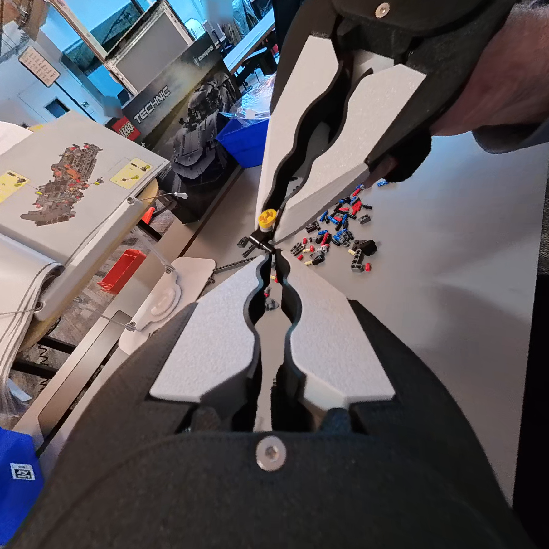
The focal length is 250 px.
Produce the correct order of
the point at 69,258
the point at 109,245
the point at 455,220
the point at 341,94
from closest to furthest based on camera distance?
the point at 341,94 < the point at 455,220 < the point at 69,258 < the point at 109,245

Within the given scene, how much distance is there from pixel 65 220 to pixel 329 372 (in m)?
0.446

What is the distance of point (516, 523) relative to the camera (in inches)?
1.69

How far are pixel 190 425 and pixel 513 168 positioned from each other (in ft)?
1.334

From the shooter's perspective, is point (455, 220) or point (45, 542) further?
point (455, 220)

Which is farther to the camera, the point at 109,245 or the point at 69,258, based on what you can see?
the point at 109,245

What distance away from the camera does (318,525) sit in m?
0.040

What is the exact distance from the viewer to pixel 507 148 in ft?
0.621

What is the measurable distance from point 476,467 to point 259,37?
3035mm

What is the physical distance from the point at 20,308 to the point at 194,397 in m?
0.383

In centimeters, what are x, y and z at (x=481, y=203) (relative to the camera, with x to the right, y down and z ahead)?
(23.3, -8.1, 28.8)

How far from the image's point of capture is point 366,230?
351 mm

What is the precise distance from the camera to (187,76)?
1.956 feet

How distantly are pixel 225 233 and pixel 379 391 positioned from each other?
51.8cm

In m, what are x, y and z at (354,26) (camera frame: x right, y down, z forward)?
(0.037, -0.117, 0.120)

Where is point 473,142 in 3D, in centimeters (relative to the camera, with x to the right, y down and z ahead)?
(26.7, -17.8, 34.3)

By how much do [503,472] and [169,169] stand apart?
2.261 feet

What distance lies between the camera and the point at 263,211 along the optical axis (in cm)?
14.4

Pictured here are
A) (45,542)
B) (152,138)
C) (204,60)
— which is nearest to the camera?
(45,542)

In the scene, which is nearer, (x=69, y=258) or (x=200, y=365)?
(x=200, y=365)

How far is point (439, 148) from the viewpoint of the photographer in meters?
0.370

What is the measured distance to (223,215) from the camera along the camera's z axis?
0.601 meters

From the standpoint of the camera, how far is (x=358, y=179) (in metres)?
0.126
